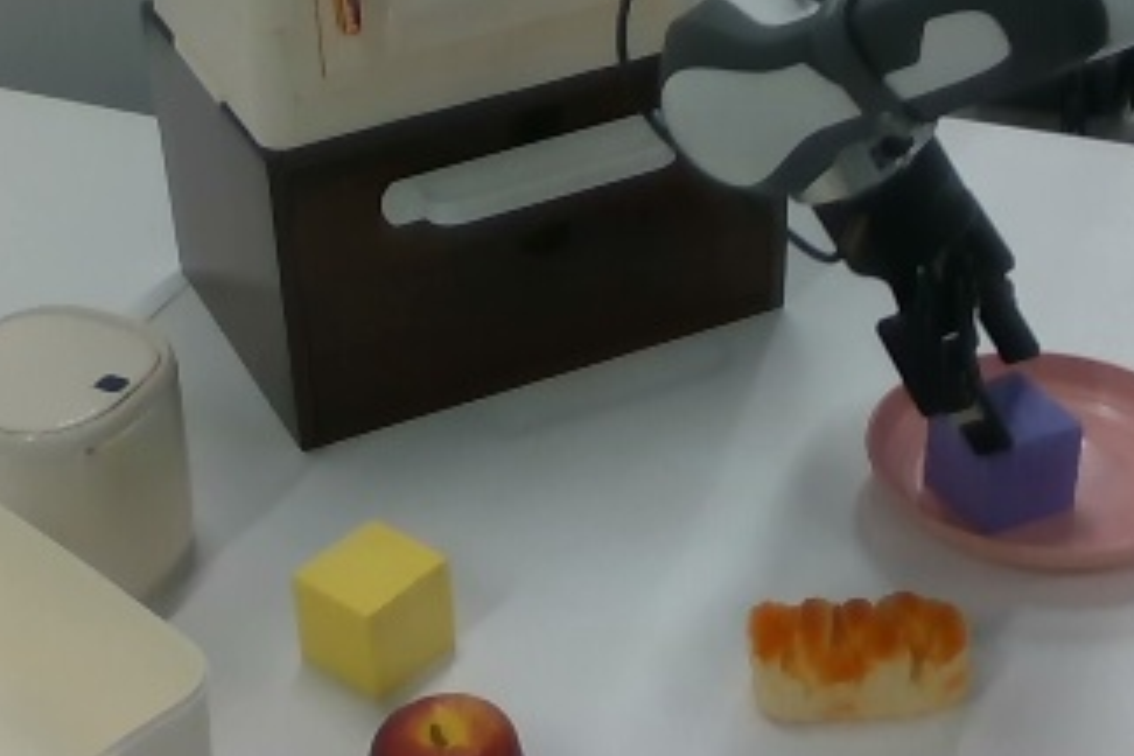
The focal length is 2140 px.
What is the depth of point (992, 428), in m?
1.145
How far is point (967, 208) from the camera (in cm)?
113.4
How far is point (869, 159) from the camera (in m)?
1.101
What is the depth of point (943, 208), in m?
1.122
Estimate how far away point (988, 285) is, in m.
1.192
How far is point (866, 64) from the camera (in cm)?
90.1
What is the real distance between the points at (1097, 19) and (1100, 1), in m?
0.007
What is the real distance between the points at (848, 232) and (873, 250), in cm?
1.6
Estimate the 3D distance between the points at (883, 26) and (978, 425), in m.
0.333
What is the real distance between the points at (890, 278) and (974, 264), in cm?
6.0
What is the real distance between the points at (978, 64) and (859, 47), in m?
0.056
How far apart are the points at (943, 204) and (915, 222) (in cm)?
1.8
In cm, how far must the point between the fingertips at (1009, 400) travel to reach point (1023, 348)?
4.4
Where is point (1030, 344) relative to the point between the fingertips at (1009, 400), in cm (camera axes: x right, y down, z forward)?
2.0, -3.1, 2.6
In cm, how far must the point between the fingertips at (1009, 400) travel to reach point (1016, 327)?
4.8
